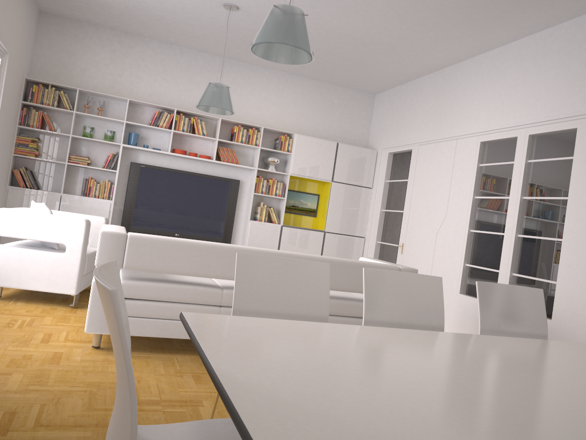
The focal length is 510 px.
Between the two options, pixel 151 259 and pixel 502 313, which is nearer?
pixel 502 313

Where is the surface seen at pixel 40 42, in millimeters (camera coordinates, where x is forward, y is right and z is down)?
(7151, -3561, -2354)

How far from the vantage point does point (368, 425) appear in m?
1.03

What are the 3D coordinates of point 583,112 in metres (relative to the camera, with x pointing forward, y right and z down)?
(4.73, 2.71, -0.90)

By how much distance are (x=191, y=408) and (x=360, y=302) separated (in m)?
1.86

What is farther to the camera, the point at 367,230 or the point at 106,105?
the point at 367,230

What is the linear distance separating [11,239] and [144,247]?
4.11 meters

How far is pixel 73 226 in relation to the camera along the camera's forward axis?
4.71 metres

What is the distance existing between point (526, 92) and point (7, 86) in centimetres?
588

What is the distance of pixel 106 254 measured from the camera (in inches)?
140

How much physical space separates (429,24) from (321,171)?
122 inches

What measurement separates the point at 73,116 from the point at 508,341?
645 centimetres

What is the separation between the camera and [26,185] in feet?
22.8

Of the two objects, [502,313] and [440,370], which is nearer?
[440,370]

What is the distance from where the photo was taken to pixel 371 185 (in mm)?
8498

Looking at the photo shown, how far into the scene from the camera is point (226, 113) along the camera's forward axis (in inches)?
242

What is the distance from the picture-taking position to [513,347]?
2.11 meters

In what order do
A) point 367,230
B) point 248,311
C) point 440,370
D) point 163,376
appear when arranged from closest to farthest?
point 440,370 → point 248,311 → point 163,376 → point 367,230

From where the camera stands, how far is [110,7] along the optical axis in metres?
6.58

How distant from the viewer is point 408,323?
2596 millimetres

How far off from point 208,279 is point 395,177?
5017mm

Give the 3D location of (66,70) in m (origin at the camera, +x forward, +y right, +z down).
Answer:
(7.26, -3.25, -1.99)

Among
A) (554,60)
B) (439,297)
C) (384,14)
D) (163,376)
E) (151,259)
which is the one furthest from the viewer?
(384,14)
